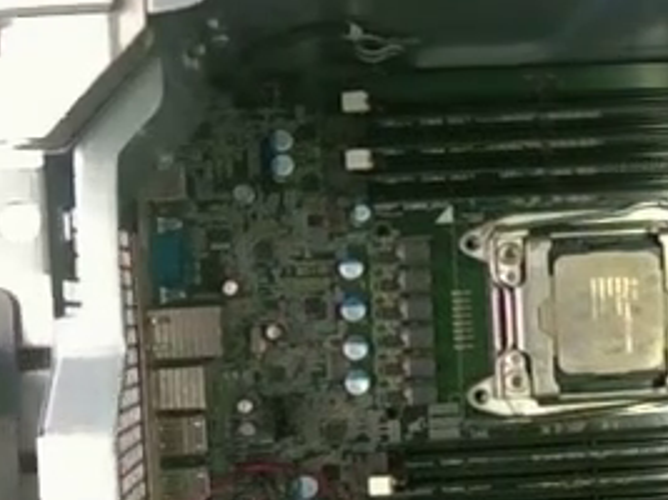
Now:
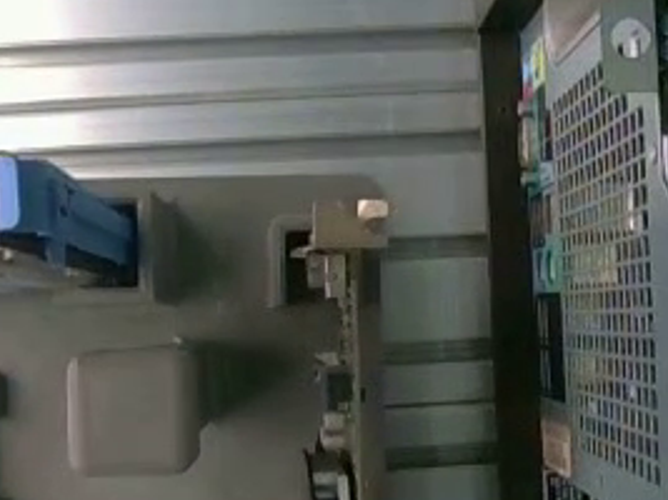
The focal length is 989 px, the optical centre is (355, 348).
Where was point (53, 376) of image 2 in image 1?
out of view
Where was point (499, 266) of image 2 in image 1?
hidden
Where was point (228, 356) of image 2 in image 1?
out of view
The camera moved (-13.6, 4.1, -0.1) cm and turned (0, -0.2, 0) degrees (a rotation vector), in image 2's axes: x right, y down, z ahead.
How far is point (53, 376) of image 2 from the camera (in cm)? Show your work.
Match in image 1: out of view, so can't triangulate
Depth ≈ 36.8 cm
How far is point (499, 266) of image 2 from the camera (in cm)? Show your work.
Match in image 1: hidden, so can't triangulate
Depth ≈ 35.8 cm
